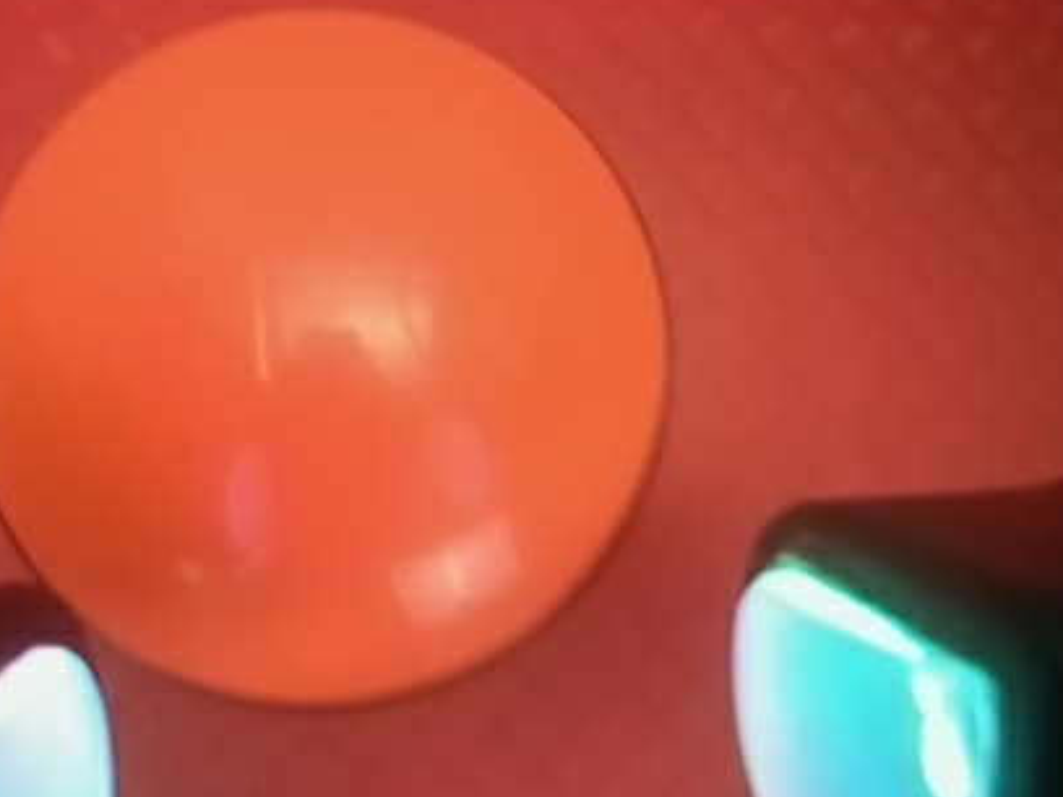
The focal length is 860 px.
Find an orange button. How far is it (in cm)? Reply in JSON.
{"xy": [319, 342], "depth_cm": 8.5}
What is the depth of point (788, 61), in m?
0.128
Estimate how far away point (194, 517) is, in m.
0.083
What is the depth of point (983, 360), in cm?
12.7
